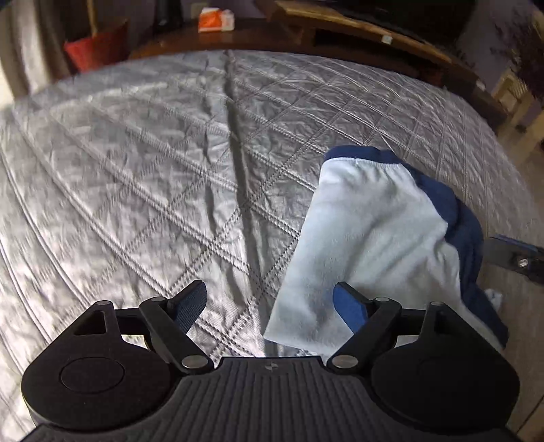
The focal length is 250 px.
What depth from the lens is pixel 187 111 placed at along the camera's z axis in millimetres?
262

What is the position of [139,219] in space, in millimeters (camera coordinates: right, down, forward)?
(-108, -8, 190)

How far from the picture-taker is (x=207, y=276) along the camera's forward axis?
0.581ft

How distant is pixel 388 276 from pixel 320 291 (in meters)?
0.047

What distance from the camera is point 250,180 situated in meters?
0.223

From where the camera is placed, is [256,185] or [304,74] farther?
[304,74]

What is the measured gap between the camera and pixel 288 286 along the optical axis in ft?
0.517

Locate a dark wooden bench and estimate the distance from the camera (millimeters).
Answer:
(340,30), 671 millimeters

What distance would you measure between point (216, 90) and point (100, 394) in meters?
0.332

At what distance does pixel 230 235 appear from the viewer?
0.195m

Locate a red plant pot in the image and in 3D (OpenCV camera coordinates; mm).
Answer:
[97,46], at (-565, -595, 517)

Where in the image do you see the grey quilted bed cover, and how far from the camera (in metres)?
(153, 187), 0.207 metres

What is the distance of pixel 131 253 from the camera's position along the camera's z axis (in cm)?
17.4

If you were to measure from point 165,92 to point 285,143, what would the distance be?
0.588 ft

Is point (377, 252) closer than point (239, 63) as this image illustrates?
Yes

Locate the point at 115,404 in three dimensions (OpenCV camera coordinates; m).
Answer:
(-0.035, 0.040, 0.040)

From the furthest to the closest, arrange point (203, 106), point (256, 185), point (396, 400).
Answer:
point (203, 106) > point (256, 185) > point (396, 400)

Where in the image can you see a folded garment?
(374,238)

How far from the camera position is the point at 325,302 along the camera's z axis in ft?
0.488

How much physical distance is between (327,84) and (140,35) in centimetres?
90.3

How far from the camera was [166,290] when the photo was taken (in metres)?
0.166
